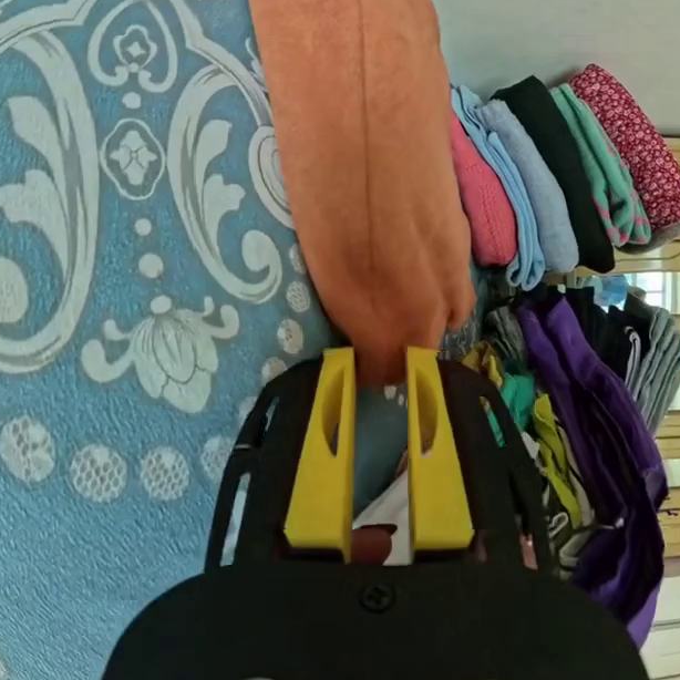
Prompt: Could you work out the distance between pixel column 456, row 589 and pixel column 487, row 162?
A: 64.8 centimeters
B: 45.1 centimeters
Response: A

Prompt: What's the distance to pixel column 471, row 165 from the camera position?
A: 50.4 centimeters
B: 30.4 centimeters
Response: A

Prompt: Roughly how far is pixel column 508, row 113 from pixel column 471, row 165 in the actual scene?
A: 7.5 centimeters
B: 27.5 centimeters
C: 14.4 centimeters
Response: C

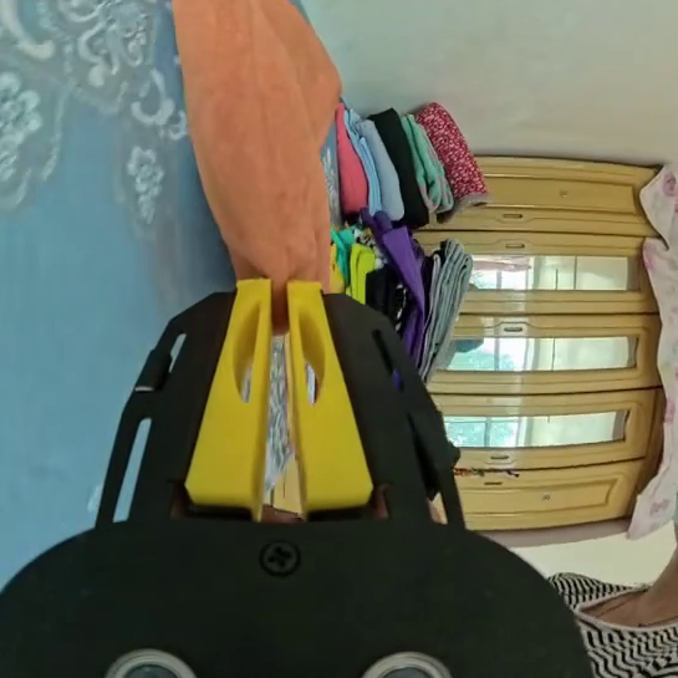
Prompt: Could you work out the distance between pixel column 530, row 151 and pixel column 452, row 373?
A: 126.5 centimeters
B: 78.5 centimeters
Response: A

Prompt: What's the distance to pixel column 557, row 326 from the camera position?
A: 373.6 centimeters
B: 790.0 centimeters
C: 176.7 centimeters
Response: C

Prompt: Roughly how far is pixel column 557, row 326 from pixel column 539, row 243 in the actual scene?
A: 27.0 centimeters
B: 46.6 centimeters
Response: B

